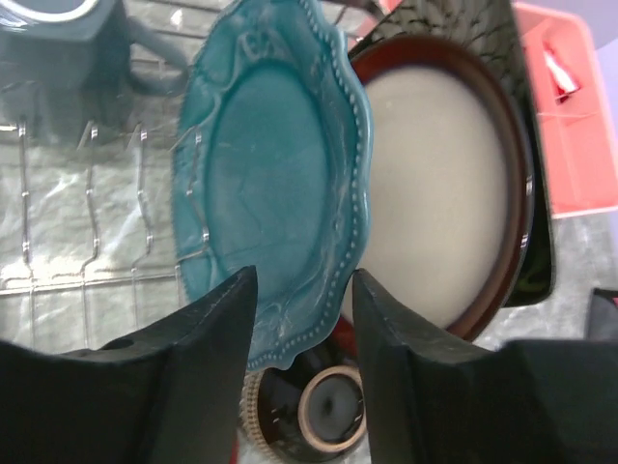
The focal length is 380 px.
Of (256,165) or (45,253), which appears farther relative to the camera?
(45,253)

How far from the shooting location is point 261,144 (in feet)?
0.718

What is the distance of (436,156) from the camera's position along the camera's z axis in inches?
8.42

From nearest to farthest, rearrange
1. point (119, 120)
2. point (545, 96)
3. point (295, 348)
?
point (295, 348)
point (119, 120)
point (545, 96)

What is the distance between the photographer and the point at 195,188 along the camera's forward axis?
27.7 centimetres

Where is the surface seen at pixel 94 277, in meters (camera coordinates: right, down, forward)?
(-0.166, 0.036, 0.281)

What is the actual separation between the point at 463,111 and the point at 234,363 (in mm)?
170

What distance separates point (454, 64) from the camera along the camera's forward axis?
0.204 m

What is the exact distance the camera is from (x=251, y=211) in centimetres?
22.6

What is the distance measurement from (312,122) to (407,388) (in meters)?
0.143

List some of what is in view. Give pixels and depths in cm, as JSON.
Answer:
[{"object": "black square plate", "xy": [536, 242], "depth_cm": 17.5}, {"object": "grey-blue mug", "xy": [58, 34], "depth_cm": 17.5}, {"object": "red-rimmed cream plate", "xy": [444, 193], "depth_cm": 20.6}, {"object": "small dark patterned bowl", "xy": [324, 415], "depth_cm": 24.6}, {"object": "teal scalloped plate", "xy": [269, 184], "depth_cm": 21.1}]

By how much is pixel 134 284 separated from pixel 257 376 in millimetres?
122

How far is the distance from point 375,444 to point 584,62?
0.542 meters

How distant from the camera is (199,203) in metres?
0.276

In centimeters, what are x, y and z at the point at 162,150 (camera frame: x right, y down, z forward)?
(-12.8, -6.6, 31.4)

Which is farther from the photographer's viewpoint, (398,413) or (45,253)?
(45,253)

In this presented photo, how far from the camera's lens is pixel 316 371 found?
250 mm

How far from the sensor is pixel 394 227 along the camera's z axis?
9.02 inches
